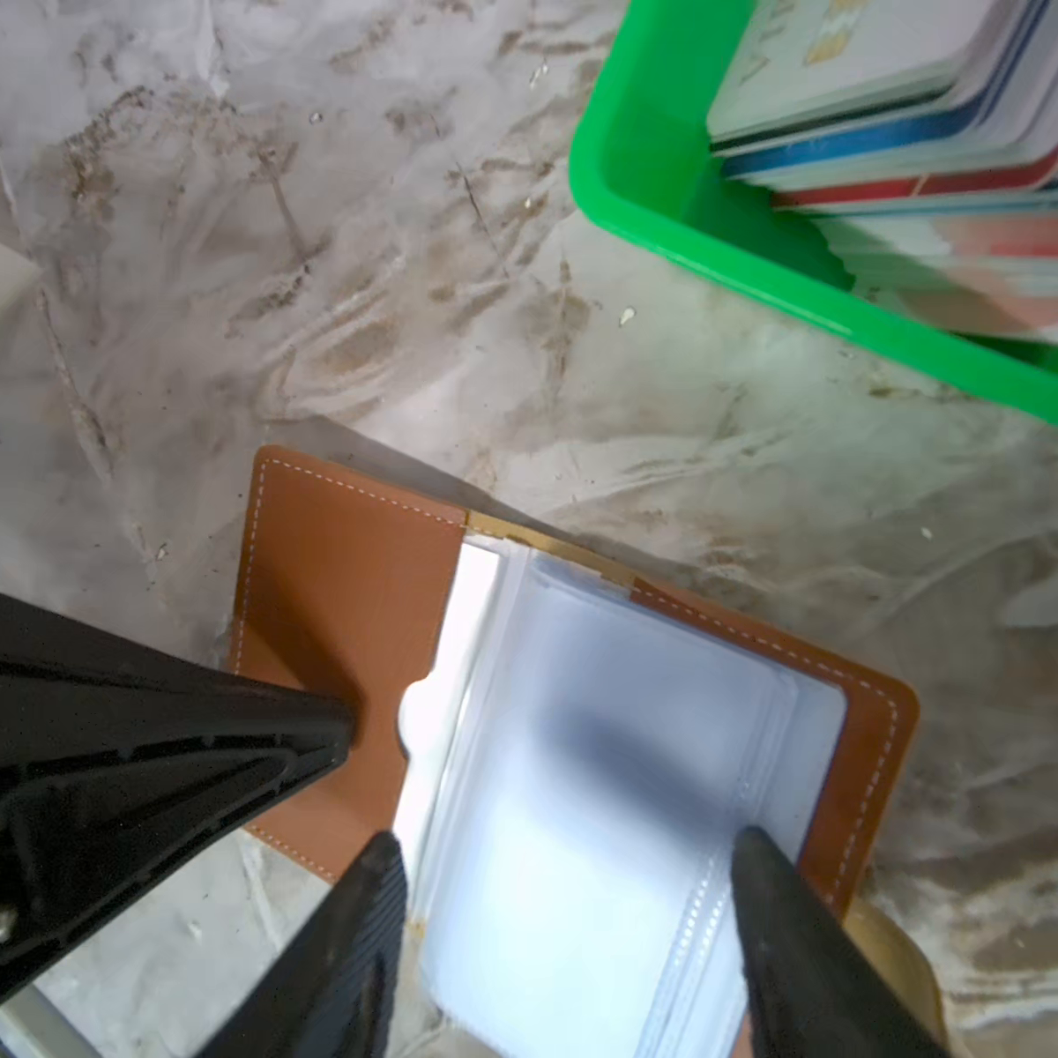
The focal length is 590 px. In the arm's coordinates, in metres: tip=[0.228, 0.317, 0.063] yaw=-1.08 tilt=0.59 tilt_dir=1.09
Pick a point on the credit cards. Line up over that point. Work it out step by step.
Credit cards: at (1018, 183)
Spot straight below the gripper: (615, 782)
Offset right in the image ~ 0.063 m
Offset up in the image ~ 0.095 m
Image right, in the arm's axes = (cos(yaw), sin(yaw)) = (cos(-1.08), sin(-1.08)) = (0.471, -0.882)
Image up, in the arm's axes = (-sin(yaw), cos(yaw)) = (0.882, 0.471)
Move = offset right * image right + offset up * image up = 0.063 * (0.471, -0.882) + 0.095 * (0.882, 0.471) = (0.113, -0.011) m
New position = tip + move = (0.228, 0.317) + (0.113, -0.011) = (0.341, 0.306) m
Distance to move = sqrt(0.113**2 + (-0.011)**2) = 0.114 m
Lined up to begin with (within 0.02 m)? 0.114 >= 0.02, so no
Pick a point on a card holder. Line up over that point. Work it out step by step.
Card holder: at (339, 596)
Spot straight below the gripper: (615, 782)
Offset right in the image ~ -0.075 m
Offset up in the image ~ 0.034 m
Image right, in the arm's axes = (cos(yaw), sin(yaw)) = (cos(-1.08), sin(-1.08)) = (0.471, -0.882)
Image up, in the arm's axes = (-sin(yaw), cos(yaw)) = (0.882, 0.471)
Move = offset right * image right + offset up * image up = -0.075 * (0.471, -0.882) + 0.034 * (0.882, 0.471) = (-0.005, 0.082) m
New position = tip + move = (0.228, 0.317) + (-0.005, 0.082) = (0.223, 0.399) m
Distance to move = sqrt((-0.005)**2 + 0.082**2) = 0.082 m
Lined up to begin with (within 0.02 m)? 0.082 >= 0.02, so no
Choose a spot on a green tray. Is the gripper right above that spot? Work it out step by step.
Green tray: at (637, 210)
Spot straight below the gripper: (615, 782)
Offset right in the image ~ 0.011 m
Offset up in the image ~ 0.097 m
Image right, in the arm's axes = (cos(yaw), sin(yaw)) = (cos(-1.08), sin(-1.08)) = (0.471, -0.882)
Image up, in the arm's axes = (-sin(yaw), cos(yaw)) = (0.882, 0.471)
Move = offset right * image right + offset up * image up = 0.011 * (0.471, -0.882) + 0.097 * (0.882, 0.471) = (0.091, 0.036) m
New position = tip + move = (0.228, 0.317) + (0.091, 0.036) = (0.319, 0.353) m
Distance to move = sqrt(0.091**2 + 0.036**2) = 0.098 m
Lined up (within 0.02 m)? 0.098 >= 0.02, so no
